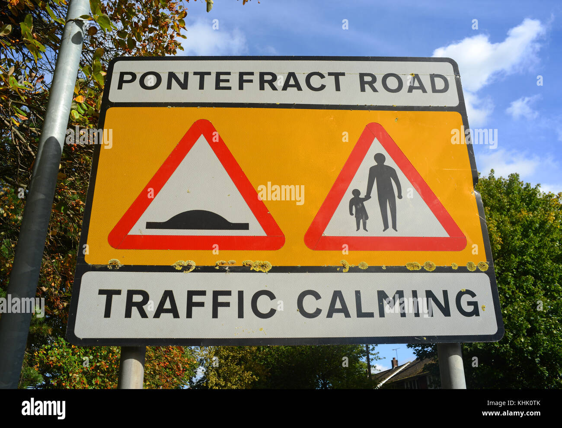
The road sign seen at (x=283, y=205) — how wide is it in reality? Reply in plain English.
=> 1.27 m or so.
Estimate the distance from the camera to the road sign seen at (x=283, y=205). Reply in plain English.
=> About 1.60 m from the camera.
